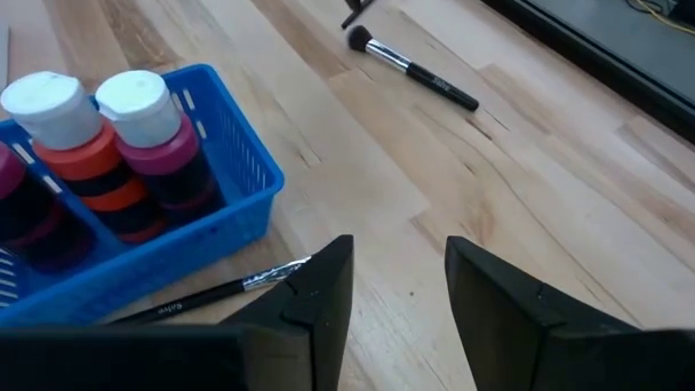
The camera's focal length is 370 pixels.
With respect to the fingers, the basket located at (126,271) is located on the left.
The gripper's remaining advance to be level with the white cap located at (133,94) is 6.1 cm.
In the left-right direction, the white cap located at (133,94) is displaced from the claw by 10.7 cm to the left.
Projected onto the approach axis, the distance from the fingertips to the basket comes to 4.5 cm.
